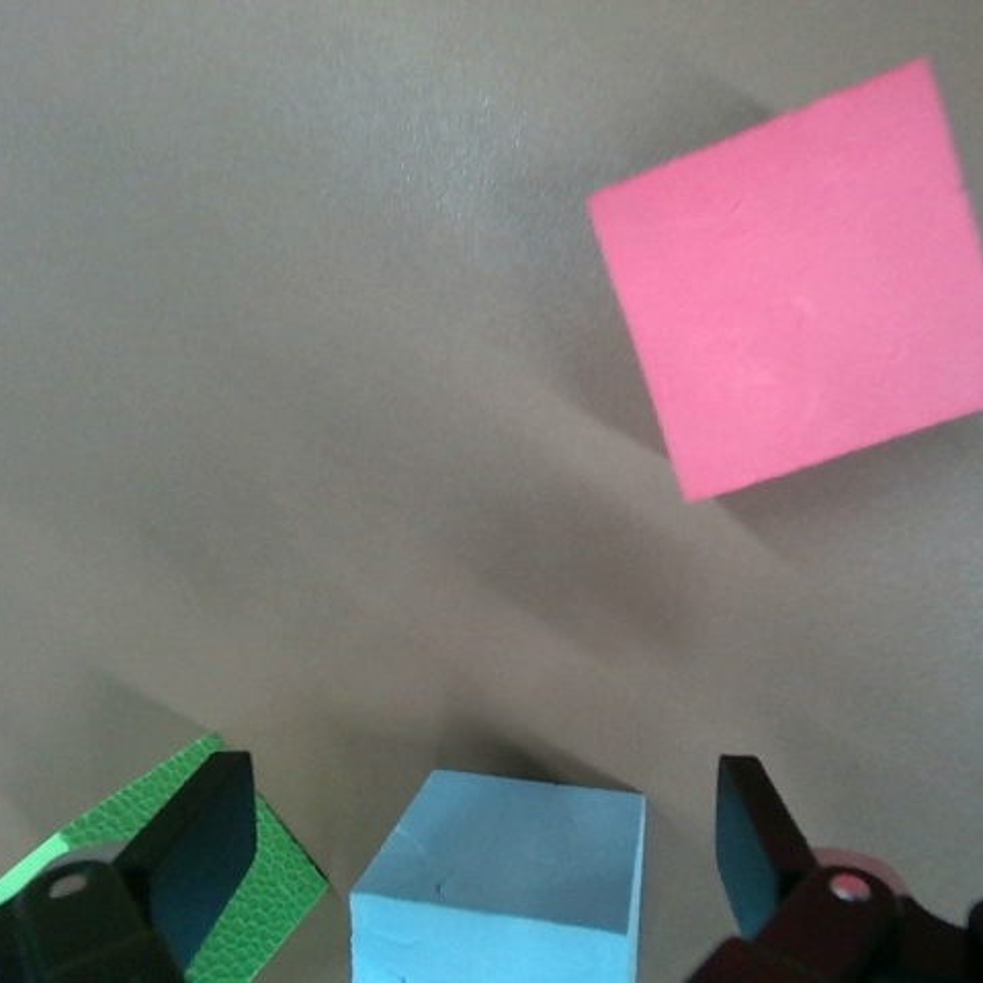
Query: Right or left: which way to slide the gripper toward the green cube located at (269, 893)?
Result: left
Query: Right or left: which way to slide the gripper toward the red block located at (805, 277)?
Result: right
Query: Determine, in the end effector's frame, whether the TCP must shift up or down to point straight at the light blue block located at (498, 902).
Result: down
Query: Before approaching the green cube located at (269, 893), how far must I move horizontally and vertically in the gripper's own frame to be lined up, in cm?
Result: left 6.4 centimeters, down 5.3 centimeters
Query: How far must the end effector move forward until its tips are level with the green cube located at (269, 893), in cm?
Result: 5.3 centimeters
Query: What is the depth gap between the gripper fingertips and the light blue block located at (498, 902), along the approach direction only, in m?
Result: 0.006 meters
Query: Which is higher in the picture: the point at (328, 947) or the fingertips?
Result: the fingertips
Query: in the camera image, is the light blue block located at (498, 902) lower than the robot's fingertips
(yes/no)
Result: yes
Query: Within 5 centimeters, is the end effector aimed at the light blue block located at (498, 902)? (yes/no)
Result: yes
